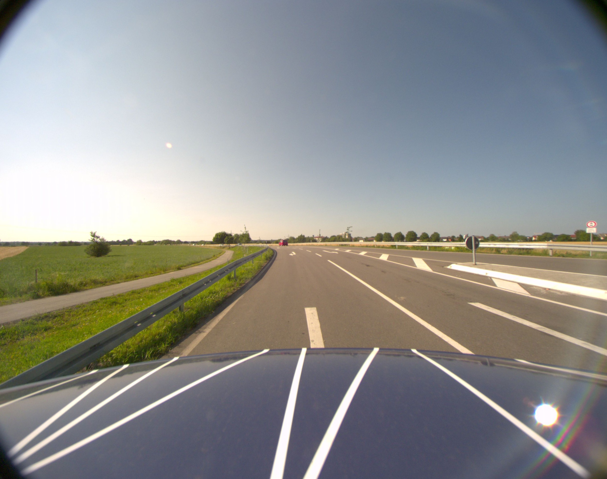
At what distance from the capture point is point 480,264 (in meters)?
10.8

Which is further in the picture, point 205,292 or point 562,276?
point 562,276

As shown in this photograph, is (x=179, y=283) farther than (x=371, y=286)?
Yes

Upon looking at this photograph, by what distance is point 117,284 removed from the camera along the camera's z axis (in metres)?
14.1

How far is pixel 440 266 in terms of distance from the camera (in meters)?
10.7

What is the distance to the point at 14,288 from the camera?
10195 millimetres

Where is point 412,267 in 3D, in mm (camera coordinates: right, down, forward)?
(5477, 1286, 10812)

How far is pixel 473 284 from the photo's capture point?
22.3ft

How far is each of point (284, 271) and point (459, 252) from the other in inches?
576

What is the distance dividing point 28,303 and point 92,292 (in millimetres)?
2376

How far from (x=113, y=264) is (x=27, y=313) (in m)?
22.8

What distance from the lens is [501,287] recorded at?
6.48 m

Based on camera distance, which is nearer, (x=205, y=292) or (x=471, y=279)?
(x=205, y=292)

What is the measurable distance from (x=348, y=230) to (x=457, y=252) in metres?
29.0

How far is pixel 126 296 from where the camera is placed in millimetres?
9644

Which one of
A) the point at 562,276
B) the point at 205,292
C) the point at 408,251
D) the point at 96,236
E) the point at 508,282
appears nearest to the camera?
the point at 205,292

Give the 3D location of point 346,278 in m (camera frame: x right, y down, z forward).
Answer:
(1.67, 1.48, 8.55)

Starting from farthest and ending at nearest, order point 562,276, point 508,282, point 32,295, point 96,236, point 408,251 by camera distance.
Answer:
point 96,236 > point 408,251 > point 32,295 > point 562,276 > point 508,282

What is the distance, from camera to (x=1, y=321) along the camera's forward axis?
258 inches

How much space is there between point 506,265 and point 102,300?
18817 millimetres

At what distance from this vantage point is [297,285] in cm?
773

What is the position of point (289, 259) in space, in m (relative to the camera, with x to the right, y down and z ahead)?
(-1.16, 1.39, 16.30)

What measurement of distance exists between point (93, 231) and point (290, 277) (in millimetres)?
69013
